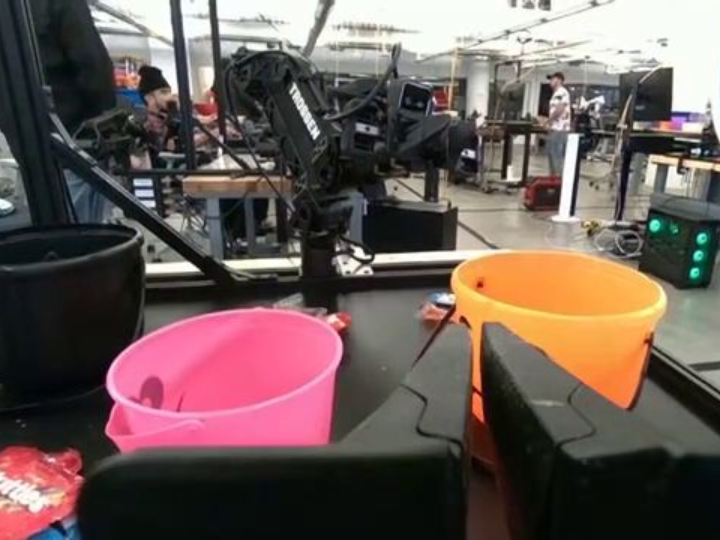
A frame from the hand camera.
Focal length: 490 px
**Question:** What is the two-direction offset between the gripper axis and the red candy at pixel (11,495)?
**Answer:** left 27.5cm, down 19.1cm

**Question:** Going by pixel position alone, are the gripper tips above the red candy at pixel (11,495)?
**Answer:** yes

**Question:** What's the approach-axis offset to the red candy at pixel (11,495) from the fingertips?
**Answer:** 14.1cm

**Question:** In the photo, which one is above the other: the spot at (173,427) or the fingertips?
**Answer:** the fingertips

